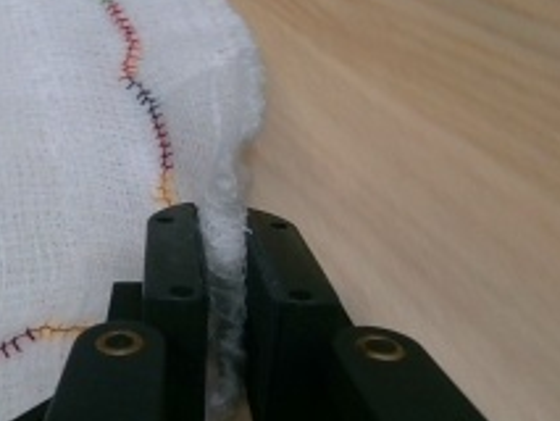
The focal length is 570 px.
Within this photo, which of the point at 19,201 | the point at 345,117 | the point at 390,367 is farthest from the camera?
the point at 345,117

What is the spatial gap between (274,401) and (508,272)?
0.07 meters

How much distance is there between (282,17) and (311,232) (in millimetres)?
63

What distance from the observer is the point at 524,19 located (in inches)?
6.21

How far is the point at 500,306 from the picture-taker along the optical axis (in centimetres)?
11.8

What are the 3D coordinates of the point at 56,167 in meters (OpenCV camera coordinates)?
(-0.045, -0.009, 0.111)

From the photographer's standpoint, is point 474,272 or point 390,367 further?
point 474,272

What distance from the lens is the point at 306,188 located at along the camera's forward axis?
0.13m

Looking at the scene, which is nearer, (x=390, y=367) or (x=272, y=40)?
(x=390, y=367)

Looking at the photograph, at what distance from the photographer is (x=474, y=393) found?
10.9 centimetres

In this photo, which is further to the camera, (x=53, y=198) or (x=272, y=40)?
(x=272, y=40)

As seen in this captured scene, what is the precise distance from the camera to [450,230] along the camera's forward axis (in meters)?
0.13

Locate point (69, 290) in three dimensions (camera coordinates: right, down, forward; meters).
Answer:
(-0.037, 0.014, 0.095)

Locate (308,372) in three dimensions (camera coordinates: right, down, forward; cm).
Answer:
(0.3, 2.1, 7.5)

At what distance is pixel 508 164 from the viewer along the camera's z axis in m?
0.14

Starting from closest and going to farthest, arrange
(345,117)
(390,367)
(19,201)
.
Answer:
(390,367)
(19,201)
(345,117)

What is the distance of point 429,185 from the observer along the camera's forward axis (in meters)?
0.13

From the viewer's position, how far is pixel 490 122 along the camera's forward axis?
141 mm

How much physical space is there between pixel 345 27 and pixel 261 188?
55mm

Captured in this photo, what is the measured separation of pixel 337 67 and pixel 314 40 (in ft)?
0.03

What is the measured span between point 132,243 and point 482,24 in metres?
0.11

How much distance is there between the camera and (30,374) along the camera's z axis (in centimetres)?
8.7

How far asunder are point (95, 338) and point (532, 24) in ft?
0.45
